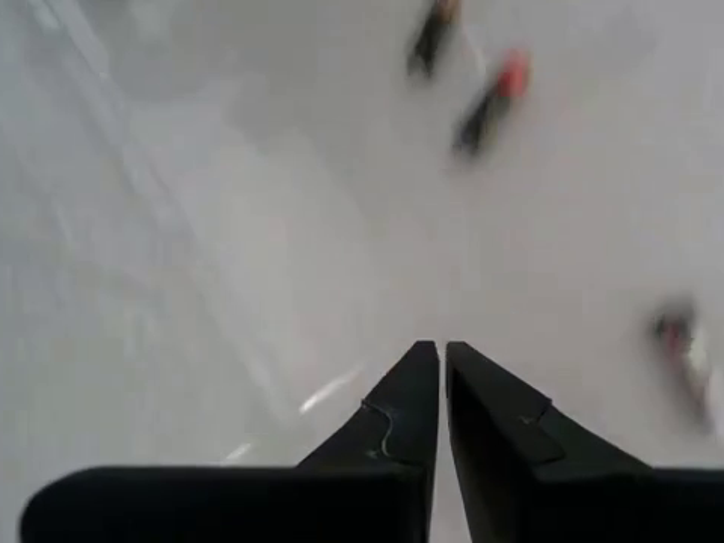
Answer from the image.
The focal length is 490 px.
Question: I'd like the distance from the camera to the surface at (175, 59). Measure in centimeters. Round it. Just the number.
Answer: 27

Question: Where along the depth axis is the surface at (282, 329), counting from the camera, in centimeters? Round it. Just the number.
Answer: 22

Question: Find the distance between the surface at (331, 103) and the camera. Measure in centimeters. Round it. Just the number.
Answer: 25

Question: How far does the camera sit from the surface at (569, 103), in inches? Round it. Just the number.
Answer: 9

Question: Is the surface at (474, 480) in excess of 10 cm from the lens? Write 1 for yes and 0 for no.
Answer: 0

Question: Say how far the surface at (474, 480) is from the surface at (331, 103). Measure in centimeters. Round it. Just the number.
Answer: 21

